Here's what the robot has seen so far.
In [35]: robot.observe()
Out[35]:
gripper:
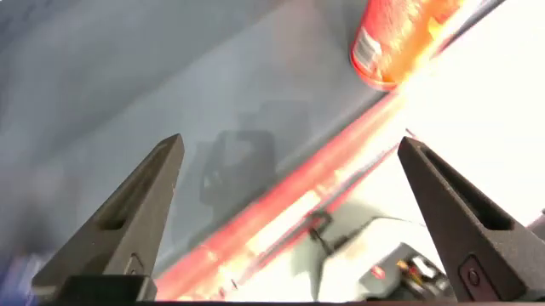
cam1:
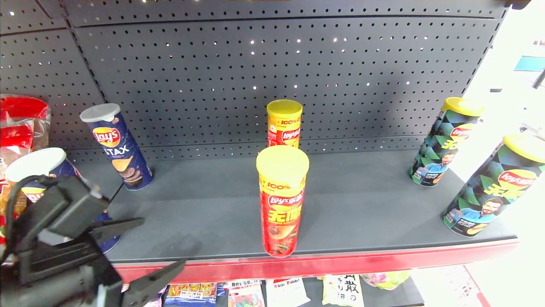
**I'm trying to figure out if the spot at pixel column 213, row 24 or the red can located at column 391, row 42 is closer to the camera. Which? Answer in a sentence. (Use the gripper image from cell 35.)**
Comparing the spot at pixel column 213, row 24 with the red can located at column 391, row 42, the nearer to the camera is the red can located at column 391, row 42.

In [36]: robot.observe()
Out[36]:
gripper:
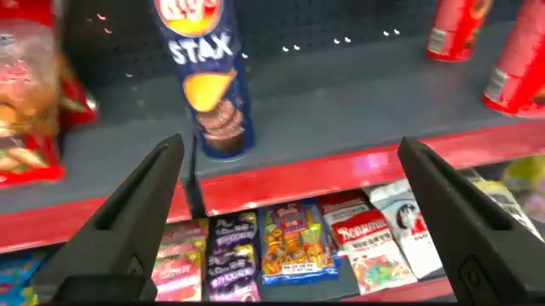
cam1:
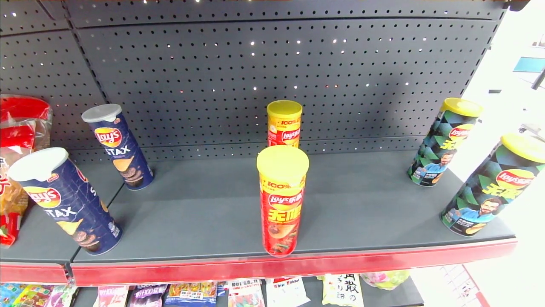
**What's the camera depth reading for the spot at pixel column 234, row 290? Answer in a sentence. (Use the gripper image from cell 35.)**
From where the picture was taken, the spot at pixel column 234, row 290 is about 21.6 cm away.

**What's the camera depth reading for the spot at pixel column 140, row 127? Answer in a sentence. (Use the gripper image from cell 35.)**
The spot at pixel column 140, row 127 appears at a camera distance of 25.8 cm.

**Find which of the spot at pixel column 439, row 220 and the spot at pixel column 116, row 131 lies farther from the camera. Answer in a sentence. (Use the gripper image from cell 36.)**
Of the spot at pixel column 439, row 220 and the spot at pixel column 116, row 131, the more remote from the camera is the spot at pixel column 116, row 131.

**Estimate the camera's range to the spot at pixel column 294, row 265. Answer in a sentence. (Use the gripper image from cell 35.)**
In camera coordinates, the spot at pixel column 294, row 265 has a depth of 22.5 cm.

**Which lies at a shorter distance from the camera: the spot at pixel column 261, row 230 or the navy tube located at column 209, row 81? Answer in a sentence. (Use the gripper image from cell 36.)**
The nearer to the camera, of the spot at pixel column 261, row 230 and the navy tube located at column 209, row 81, is the navy tube located at column 209, row 81.

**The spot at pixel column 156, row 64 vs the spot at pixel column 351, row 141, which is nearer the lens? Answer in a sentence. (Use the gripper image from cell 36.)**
Comparing how far the spot at pixel column 156, row 64 and the spot at pixel column 351, row 141 are from the camera, the nearer is the spot at pixel column 351, row 141.

